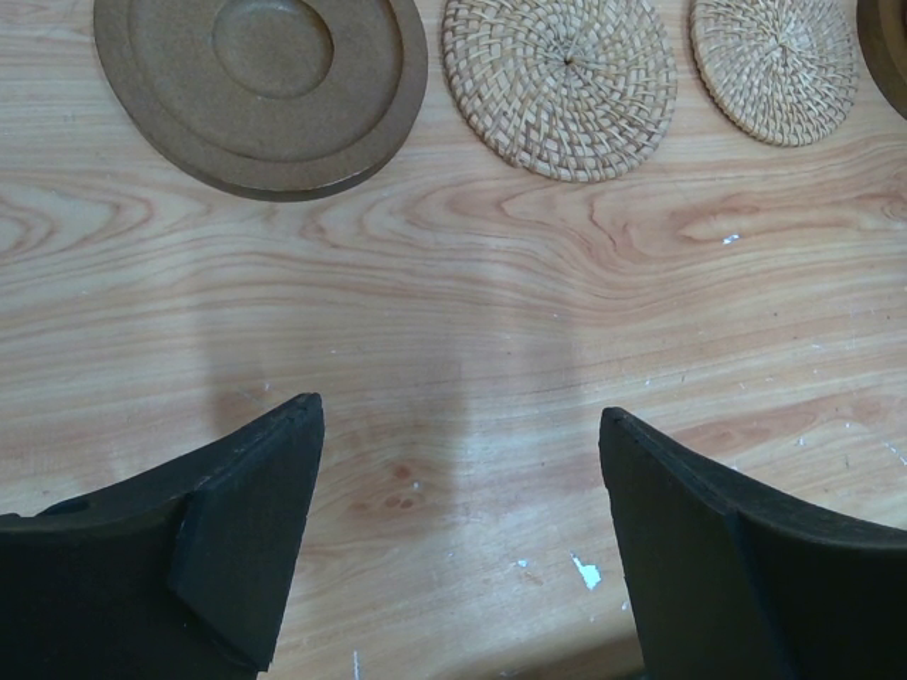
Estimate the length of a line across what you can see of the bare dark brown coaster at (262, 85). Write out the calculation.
Actual size ≈ 10.0 cm
Edges: (119, 99), (421, 99)
Size in the image = 421 - 119 = 302 px
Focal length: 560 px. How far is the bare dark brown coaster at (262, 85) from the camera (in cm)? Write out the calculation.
Distance = focal length × actual size / size in the image = 560 × 10.0 / 302 = 18.5 cm
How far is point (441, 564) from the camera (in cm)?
20.0
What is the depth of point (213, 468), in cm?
9.2
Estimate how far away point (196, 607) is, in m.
0.080
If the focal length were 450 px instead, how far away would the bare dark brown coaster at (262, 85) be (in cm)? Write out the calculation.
Distance = focal length × actual size / size in the image = 450 × 10.0 / 302 = 14.9 cm
